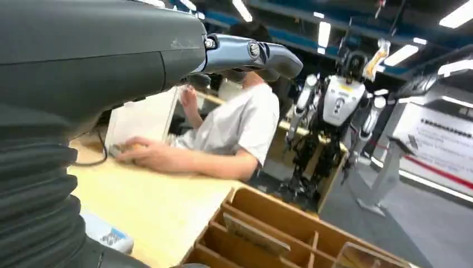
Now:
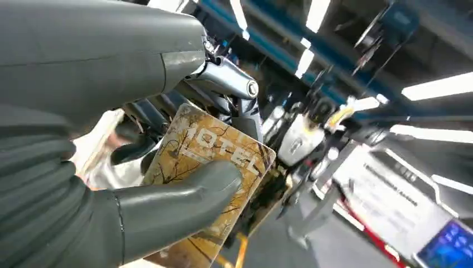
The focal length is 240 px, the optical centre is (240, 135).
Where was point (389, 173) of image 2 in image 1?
[454, 122]
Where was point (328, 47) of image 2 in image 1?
[345, 10]
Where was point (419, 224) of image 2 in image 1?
out of view
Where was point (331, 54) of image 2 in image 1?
[347, 16]
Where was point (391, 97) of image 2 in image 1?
[429, 36]
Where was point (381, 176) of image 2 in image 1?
[446, 127]
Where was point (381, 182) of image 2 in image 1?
[448, 133]
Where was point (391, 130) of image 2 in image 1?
[440, 71]
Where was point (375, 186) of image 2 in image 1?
[442, 140]
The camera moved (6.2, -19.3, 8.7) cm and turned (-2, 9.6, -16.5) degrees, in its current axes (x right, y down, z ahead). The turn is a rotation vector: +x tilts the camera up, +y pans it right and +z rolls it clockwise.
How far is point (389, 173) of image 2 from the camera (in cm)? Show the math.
Same point in image 1: (454, 122)
Lens distortion: small
Corrected for the turn = (454, 122) rotated by (2, -9.6, 16.5) degrees = (388, 164)
Disparity in y = 164 − 173 = -9 px, too small to triangulate
Estimated depth ≈ 515.8 cm
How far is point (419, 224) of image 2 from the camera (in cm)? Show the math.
Same point in image 1: out of view, so can't triangulate
Estimated depth ≈ 520.5 cm
